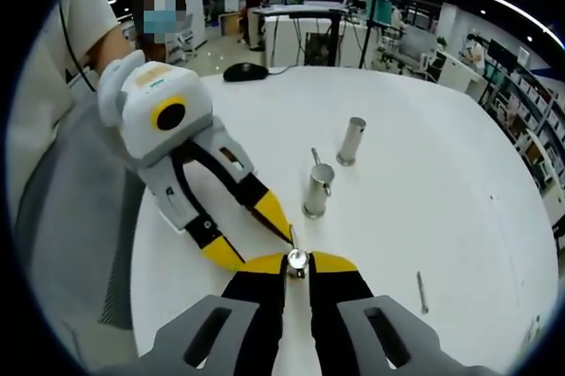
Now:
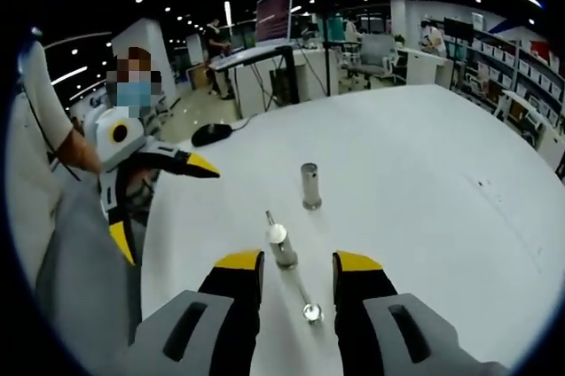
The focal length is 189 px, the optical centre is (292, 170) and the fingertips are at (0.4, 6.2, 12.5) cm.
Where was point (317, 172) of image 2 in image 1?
[364, 128]
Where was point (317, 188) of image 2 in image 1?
[357, 146]
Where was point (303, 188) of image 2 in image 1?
[344, 141]
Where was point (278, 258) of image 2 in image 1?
[309, 203]
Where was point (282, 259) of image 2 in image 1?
[313, 205]
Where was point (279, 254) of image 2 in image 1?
[314, 199]
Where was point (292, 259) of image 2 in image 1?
[319, 209]
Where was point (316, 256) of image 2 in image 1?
[343, 212]
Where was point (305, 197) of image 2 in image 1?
[341, 151]
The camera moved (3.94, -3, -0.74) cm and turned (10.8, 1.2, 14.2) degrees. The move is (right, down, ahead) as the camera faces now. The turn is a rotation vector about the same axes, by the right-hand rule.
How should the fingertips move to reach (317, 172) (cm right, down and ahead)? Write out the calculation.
Same point in image 1: (364, 128)
Lens distortion: too large to triangulate
Estimated depth ~ 21.8 cm
Right of the camera = (x - centre x) * depth / focal length = (317 - 292) * 21.8 / 189 = 2.9 cm
Down from the camera = (y - centre y) * depth / focal length = (172 - 170) * 21.8 / 189 = 0.2 cm
From the fingertips = (right, down, depth) - fingertips = (2.9, 0.2, 21.8) - (0.4, 6.2, 12.5) = (2.5, -6.0, 9.3) cm
If I closed now, would that point be between the fingertips? no
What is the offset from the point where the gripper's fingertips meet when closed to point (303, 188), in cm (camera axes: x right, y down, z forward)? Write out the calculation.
Same point in image 1: (344, 141)
Lens distortion: small
Without the rotation = (344, 141) rotated by (-10.8, -1.2, -14.2) degrees = (335, 165)
Shift in x = 335 - 303 = 32 px
Pixels from centre = 335 - 292 = 43 px
Depth = (focal length * move right - pixels from centre * move ahead) / shift = (189 * 3.94 - 43 * (-0.74)) / 32 = (744.66 - (-31.82)) / 32 = 776.48 / 32 = 24.3 cm
Right of the camera = (x - centre x) * depth / focal length = (303 - 292) * 24.3 / 189 = 1.4 cm
Down from the camera = (y - centre y) * depth / focal length = (188 - 170) * 24.3 / 189 = 2.3 cm
From the fingertips = (right, down, depth) - fingertips = (1.4, 2.3, 24.3) - (0.4, 6.2, 12.5) = (1.0, -3.9, 11.8) cm
If I closed now, would that point be between the fingertips? no
